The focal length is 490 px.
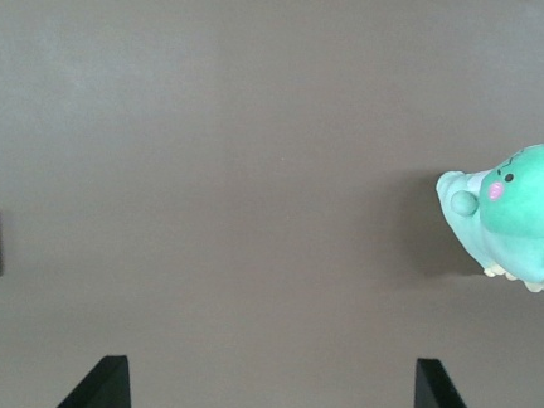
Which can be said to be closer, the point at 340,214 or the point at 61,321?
the point at 340,214

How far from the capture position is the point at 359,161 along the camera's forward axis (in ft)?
1.87

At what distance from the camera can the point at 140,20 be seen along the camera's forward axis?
0.56m

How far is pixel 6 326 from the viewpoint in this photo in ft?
2.08

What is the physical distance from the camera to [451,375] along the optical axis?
1.979 ft

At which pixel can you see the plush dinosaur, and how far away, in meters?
[525, 214], 0.398 meters

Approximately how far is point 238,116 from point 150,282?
0.757 feet

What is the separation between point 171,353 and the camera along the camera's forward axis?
2.050 ft

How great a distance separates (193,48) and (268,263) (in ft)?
0.88

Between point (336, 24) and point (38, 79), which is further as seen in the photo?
point (38, 79)

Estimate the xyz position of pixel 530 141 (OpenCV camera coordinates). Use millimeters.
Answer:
(306, -74, 551)

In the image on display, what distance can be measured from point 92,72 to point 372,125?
13.04 inches

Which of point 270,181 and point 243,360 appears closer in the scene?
point 270,181

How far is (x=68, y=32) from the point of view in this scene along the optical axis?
22.54 inches

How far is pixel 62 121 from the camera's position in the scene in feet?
1.93

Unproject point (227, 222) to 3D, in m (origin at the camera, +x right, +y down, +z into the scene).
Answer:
(-0.053, 0.022, 0.594)

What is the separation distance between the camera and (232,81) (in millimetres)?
567

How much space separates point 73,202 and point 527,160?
501 millimetres
